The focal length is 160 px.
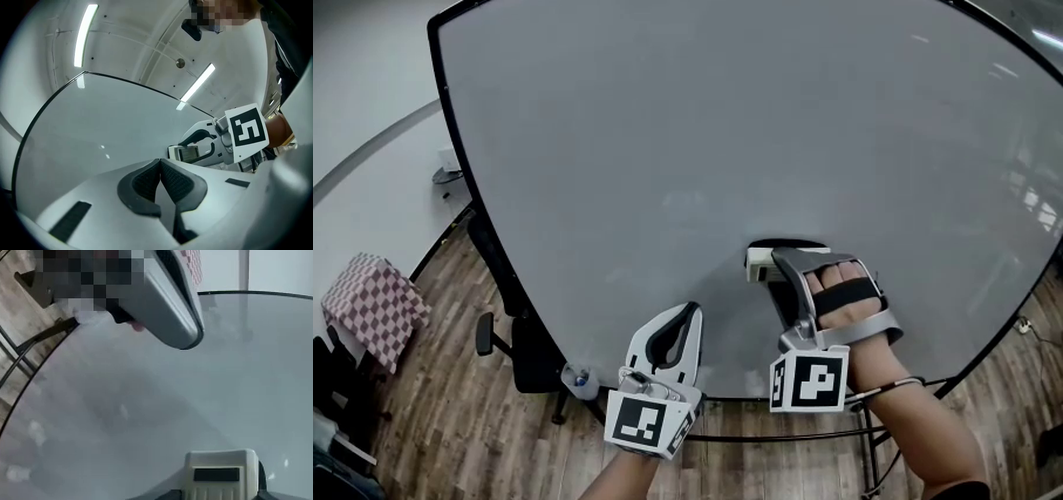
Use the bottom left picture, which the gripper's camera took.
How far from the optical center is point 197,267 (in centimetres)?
217.2

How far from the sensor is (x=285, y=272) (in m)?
1.685

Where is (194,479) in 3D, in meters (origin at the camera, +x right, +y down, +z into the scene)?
(0.020, 0.066, 0.086)

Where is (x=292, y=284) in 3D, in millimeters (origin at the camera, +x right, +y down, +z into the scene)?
(1830, -1543, 1728)

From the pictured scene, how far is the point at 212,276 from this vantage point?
2.369 m

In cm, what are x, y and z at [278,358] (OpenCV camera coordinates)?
(14.1, -2.7, 15.4)

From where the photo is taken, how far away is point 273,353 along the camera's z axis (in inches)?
6.41

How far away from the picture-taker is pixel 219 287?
8.053ft

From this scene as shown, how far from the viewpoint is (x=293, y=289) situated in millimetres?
1770

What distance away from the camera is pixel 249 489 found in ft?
0.216

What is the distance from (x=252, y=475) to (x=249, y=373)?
11.6 cm

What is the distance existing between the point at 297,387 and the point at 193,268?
2.510 metres

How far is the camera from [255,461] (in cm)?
7.5

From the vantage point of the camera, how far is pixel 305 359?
0.454 ft

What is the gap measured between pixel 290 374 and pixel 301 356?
0.042m

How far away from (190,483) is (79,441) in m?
0.154
